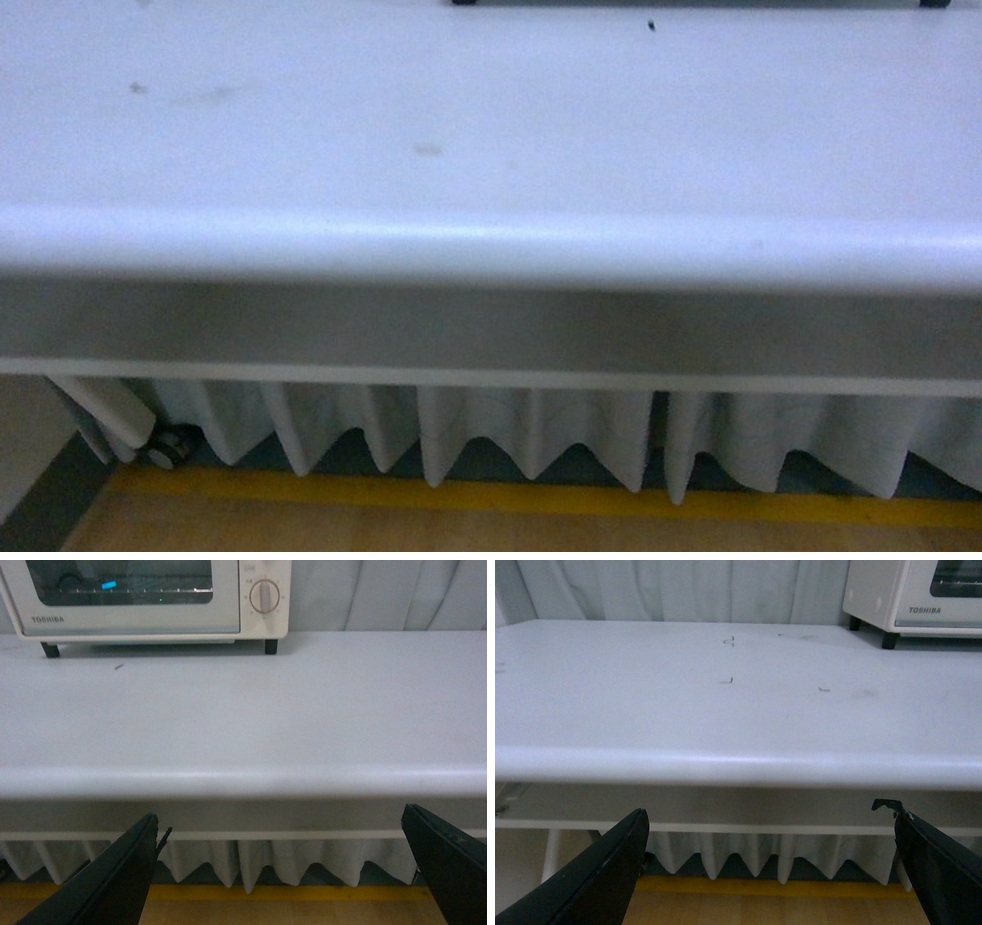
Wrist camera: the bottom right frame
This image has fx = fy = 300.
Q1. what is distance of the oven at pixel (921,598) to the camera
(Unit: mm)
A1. 416

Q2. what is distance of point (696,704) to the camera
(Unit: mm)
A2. 309

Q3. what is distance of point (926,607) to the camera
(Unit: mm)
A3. 422

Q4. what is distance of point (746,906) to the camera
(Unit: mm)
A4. 894

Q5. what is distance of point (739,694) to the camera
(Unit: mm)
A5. 336

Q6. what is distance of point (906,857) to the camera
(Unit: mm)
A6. 92

